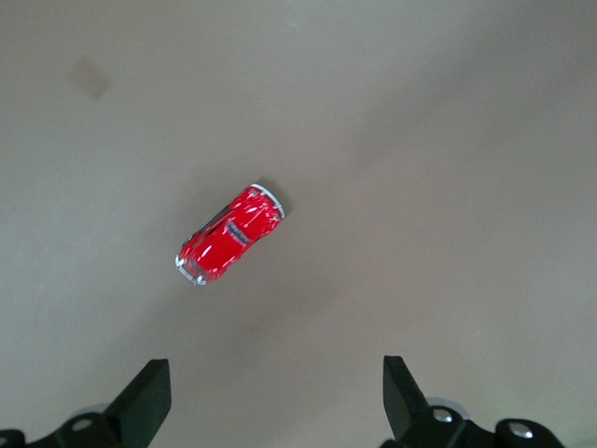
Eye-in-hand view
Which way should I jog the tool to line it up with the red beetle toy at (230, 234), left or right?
left
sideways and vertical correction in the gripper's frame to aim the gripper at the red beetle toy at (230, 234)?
left by 2.1 inches, then up by 1.6 inches
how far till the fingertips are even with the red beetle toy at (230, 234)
6.6 inches
